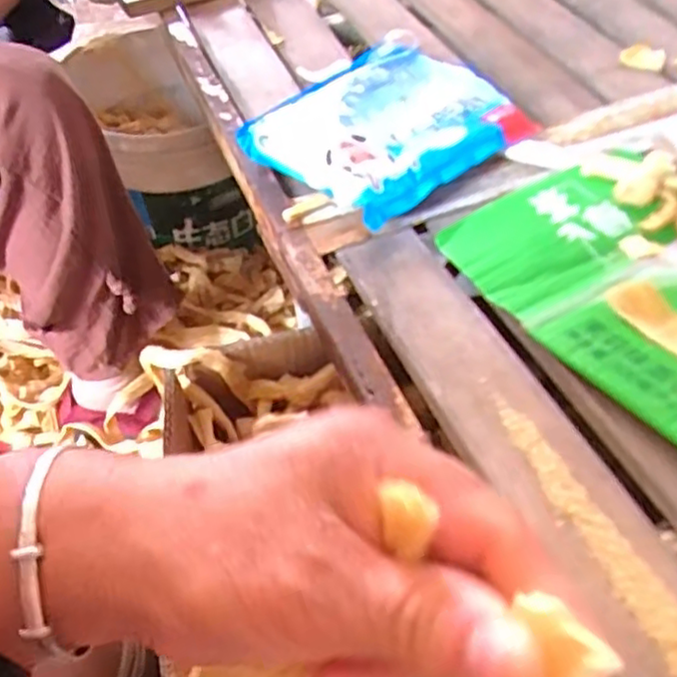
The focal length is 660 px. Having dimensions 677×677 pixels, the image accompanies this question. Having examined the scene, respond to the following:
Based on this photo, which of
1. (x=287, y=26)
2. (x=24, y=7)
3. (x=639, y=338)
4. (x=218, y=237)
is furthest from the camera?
(x=218, y=237)

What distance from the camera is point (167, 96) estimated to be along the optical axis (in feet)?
2.937

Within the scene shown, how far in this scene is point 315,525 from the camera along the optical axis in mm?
156

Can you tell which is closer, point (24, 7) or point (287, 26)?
point (24, 7)

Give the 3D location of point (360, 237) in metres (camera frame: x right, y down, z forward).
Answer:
(0.016, -0.072, 0.472)

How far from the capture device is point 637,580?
0.977ft

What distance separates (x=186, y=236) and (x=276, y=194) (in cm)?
34.6

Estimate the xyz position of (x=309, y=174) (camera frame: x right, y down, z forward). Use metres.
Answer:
(-0.021, -0.119, 0.480)

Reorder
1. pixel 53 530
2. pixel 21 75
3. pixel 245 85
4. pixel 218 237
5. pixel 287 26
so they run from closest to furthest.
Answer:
1. pixel 53 530
2. pixel 21 75
3. pixel 245 85
4. pixel 287 26
5. pixel 218 237

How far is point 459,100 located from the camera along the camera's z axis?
0.533m

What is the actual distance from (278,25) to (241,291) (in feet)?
1.004

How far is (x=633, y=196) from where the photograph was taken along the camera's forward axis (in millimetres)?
454

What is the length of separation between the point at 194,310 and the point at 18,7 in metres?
0.367

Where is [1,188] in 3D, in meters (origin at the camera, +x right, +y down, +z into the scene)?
(-0.246, -0.110, 0.484)

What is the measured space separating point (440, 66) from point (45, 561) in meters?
0.518

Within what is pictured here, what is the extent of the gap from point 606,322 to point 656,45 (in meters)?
0.368

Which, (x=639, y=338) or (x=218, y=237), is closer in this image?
(x=639, y=338)

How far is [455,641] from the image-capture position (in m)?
0.145

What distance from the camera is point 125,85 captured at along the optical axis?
86.9 cm

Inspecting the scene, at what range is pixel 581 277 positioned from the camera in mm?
415

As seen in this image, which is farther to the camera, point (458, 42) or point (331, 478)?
point (458, 42)

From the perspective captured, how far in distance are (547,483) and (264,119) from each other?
338 mm

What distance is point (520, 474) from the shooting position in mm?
336
